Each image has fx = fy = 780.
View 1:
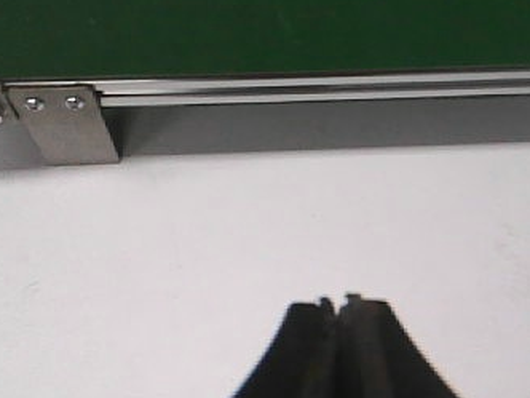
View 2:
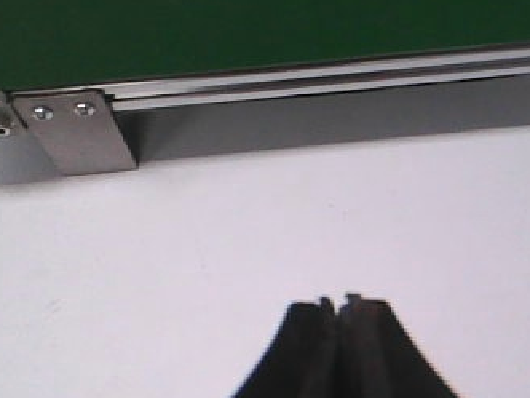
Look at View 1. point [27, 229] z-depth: 370 mm
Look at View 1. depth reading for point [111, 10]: 335 mm
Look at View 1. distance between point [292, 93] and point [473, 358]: 141 mm
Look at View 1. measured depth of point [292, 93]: 330 mm
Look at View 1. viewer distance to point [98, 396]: 339 mm
